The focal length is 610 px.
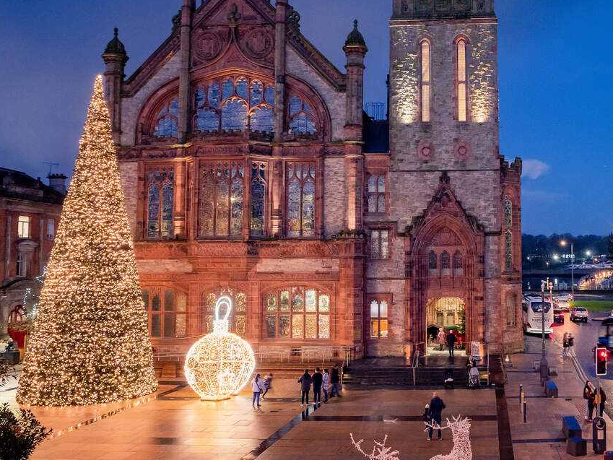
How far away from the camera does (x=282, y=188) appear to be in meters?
39.4

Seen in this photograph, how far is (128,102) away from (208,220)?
9556mm

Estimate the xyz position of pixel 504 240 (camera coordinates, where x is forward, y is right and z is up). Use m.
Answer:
(39.58, 13.28, -0.74)

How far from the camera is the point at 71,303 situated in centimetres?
2725

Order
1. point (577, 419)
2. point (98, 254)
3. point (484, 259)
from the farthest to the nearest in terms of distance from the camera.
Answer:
point (484, 259) → point (98, 254) → point (577, 419)

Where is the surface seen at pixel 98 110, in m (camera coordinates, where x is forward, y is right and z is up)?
(28.58, -8.70, 5.24)

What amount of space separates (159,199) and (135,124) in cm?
515

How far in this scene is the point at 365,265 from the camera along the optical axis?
1512 inches

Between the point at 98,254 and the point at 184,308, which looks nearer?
the point at 98,254

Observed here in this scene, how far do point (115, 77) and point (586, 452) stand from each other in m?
35.8

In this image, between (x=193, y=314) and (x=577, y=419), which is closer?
(x=577, y=419)

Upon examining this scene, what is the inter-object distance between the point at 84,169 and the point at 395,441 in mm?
17042

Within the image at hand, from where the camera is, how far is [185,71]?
4117cm

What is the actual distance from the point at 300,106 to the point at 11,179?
28569 mm

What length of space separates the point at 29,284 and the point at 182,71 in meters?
23.6

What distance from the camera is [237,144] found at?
3926 cm

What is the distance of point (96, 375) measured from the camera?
90.3 ft

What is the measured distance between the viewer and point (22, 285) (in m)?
53.6

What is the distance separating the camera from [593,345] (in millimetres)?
45226

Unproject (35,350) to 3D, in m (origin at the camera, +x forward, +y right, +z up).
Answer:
(27.32, -10.50, -4.74)

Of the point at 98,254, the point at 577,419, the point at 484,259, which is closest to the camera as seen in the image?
the point at 577,419

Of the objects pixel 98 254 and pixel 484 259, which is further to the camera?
pixel 484 259

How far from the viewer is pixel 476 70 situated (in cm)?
3757
